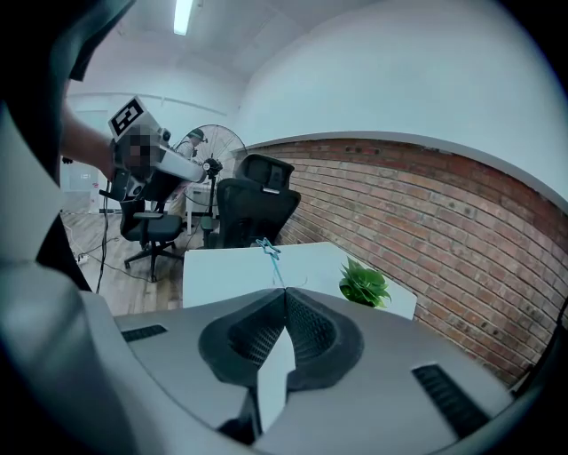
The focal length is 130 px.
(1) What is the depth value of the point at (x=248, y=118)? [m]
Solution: 1.767 m.
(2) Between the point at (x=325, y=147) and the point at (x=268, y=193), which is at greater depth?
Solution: The point at (x=325, y=147).
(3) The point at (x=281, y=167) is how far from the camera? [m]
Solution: 0.698 m.
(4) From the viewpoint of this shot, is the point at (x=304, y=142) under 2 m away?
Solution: Yes.
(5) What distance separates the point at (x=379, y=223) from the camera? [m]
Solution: 0.643 m.
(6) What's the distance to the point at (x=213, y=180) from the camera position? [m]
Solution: 1.225 m.
